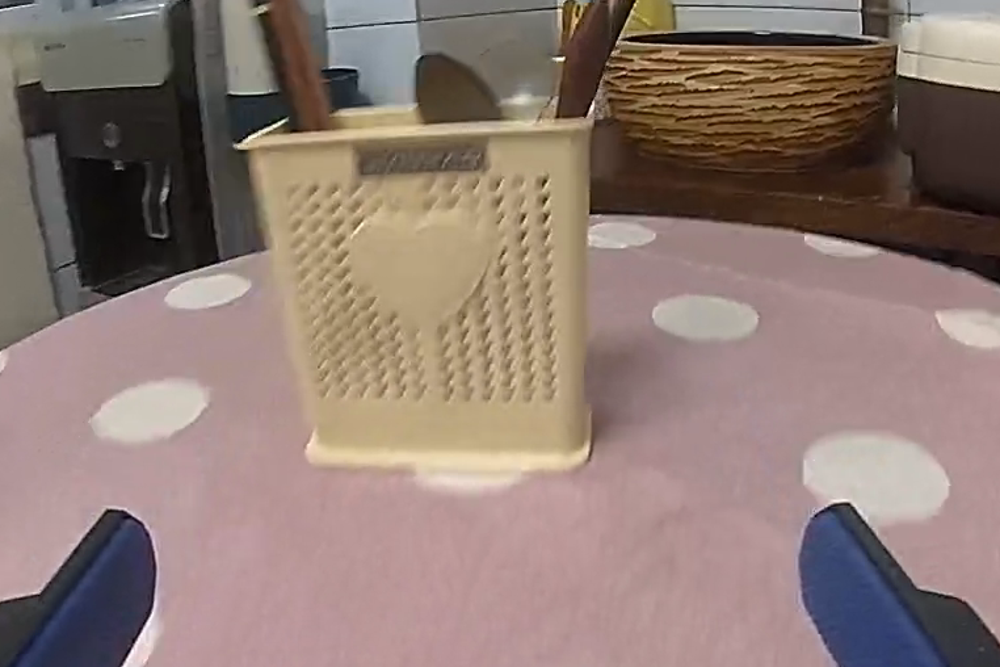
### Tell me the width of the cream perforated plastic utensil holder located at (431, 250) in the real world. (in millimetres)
Something like 130 millimetres.

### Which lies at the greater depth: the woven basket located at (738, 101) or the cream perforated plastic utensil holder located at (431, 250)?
Looks like the woven basket.

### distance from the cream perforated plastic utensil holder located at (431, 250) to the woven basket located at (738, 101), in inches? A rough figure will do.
Around 23 inches.

